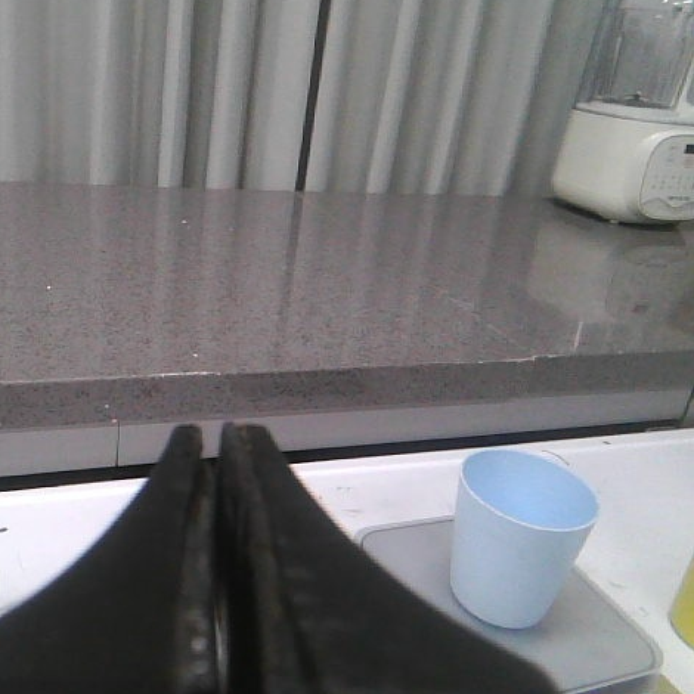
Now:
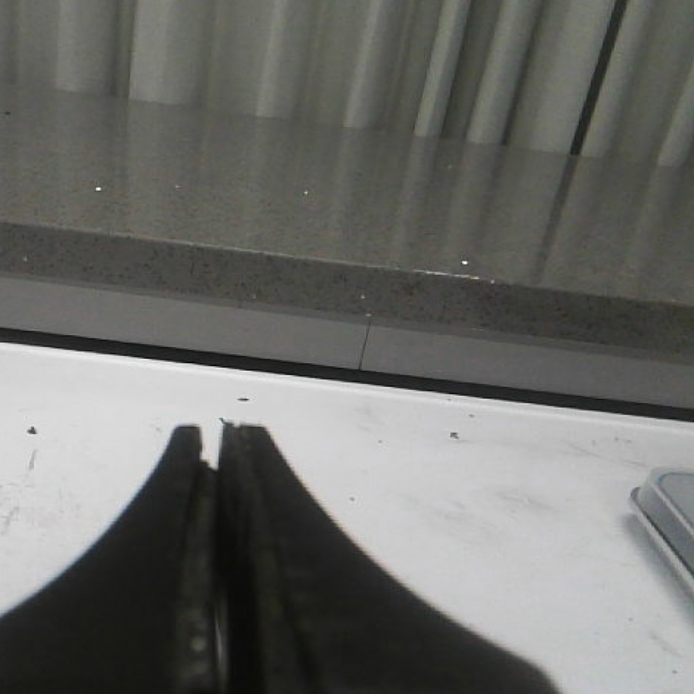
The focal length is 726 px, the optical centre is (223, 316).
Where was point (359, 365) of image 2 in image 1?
[116, 462]
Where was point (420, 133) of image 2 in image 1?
[162, 185]
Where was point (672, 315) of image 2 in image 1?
[366, 376]
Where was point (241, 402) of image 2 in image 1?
[0, 533]
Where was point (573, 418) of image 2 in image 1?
[304, 474]
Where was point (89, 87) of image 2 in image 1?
out of view
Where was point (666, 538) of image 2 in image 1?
hidden
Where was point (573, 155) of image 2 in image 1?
[299, 193]
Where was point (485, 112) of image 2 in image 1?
[218, 161]
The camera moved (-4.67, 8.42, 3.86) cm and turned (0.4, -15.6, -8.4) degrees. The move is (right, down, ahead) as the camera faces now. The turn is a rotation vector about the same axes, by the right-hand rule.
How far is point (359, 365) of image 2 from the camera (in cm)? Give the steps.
Match in image 1: (116, 462)
Lens distortion: small
With the camera's turn undone = (116, 462) rotated by (-0.4, 15.6, 8.4) degrees = (294, 464)
Shift in y = 464 - 365 = 99 px
Pixels from centre = 464 - 316 = 148 px
Depth = (focal length * move down - pixels from centre * move ahead) / shift = (726 * 8.42 - 148 * 3.86) / 99 = (6112.92 - 571.28) / 99 = 5541.64 / 99 = 56.0 cm
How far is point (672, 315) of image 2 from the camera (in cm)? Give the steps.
Match in image 1: (366, 376)
Lens distortion: small
With the camera's turn undone = (366, 376) rotated by (-0.4, 15.6, 8.4) degrees = (576, 425)
Shift in y = 425 - 315 = 110 px
Pixels from centre = 425 - 316 = 109 px
Depth = (focal length * move down - pixels from centre * move ahead) / shift = (726 * 8.42 - 109 * 3.86) / 110 = (6112.92 - 420.74) / 110 = 5692.18 / 110 = 51.7 cm
